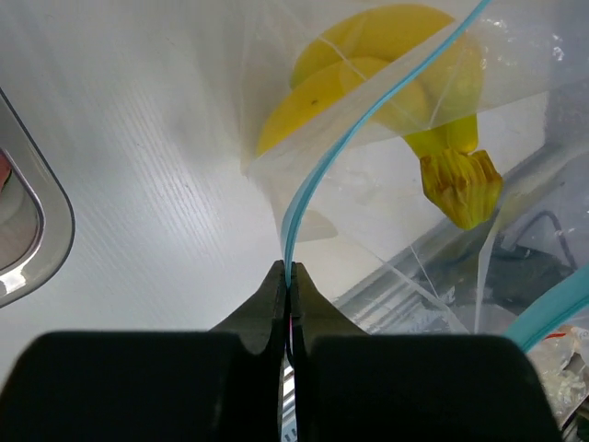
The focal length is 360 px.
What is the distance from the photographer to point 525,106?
540 mm

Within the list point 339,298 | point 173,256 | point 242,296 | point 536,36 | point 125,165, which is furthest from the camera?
point 536,36

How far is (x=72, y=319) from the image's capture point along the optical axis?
28.0cm

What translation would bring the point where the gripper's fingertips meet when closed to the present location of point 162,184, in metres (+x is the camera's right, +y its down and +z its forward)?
(-0.105, -0.051, 0.137)

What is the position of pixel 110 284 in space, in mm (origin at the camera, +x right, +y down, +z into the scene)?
(-150, 49, 288)

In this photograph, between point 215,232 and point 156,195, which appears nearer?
point 156,195

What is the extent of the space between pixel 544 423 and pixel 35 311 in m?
0.322

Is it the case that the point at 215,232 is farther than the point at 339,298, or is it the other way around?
the point at 339,298

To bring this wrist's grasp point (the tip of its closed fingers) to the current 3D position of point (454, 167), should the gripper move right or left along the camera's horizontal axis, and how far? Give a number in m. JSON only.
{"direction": "right", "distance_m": 0.089}

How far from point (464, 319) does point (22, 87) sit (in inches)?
25.68

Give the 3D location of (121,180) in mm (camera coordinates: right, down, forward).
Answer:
(-131, -33, 269)

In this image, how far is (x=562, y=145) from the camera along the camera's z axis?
641mm

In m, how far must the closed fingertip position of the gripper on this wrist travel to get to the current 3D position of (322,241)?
0.253

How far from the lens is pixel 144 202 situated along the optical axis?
283mm

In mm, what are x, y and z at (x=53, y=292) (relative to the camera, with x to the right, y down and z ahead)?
(-182, 51, 267)

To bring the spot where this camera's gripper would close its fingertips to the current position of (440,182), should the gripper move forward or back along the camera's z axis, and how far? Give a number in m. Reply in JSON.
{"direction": "forward", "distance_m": 0.053}

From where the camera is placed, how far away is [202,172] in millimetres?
301

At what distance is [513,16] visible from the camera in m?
0.451

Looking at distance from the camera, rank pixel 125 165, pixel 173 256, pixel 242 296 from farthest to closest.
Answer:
pixel 242 296, pixel 173 256, pixel 125 165

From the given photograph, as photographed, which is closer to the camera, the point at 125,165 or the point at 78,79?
the point at 78,79

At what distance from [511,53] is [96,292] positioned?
0.564 meters

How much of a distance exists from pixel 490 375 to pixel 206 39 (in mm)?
296

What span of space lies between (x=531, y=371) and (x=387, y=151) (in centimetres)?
40.0

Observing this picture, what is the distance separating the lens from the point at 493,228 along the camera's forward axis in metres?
0.586

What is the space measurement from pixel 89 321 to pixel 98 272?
0.044m

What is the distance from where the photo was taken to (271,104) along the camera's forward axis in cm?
31.5

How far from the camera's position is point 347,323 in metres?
0.083
